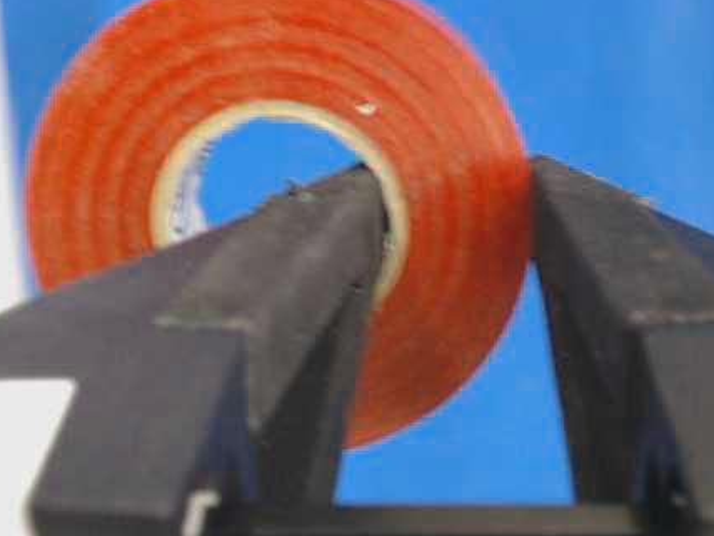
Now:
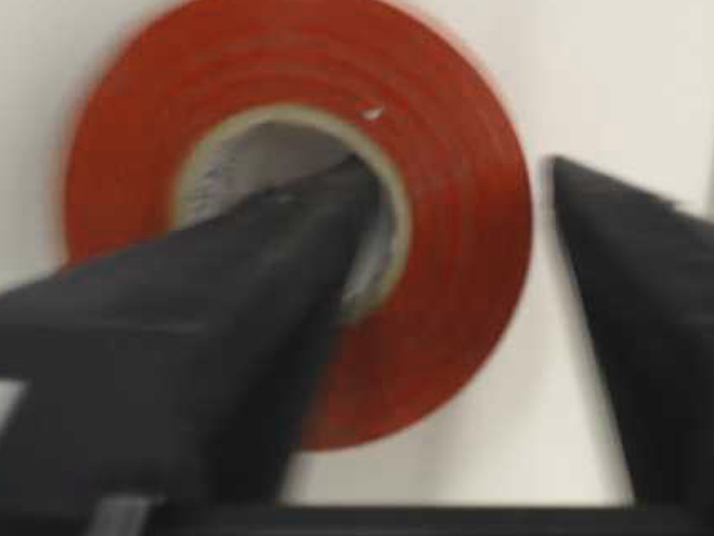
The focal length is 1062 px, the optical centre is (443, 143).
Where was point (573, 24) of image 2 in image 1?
out of view
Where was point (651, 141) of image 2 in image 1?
out of view
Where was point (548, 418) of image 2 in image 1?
out of view
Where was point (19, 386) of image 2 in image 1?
on the gripper
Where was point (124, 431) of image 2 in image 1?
on the gripper
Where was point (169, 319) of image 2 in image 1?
on the gripper
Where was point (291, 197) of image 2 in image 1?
on the gripper
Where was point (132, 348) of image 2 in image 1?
on the gripper
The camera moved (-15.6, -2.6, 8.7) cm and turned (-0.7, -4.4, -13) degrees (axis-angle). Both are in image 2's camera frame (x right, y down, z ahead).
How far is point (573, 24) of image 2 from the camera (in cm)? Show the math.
In image 1: out of view, so can't triangulate
Depth by eye: about 18.6 cm
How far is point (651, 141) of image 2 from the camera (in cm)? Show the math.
In image 1: out of view, so can't triangulate
Depth by eye: about 18.7 cm
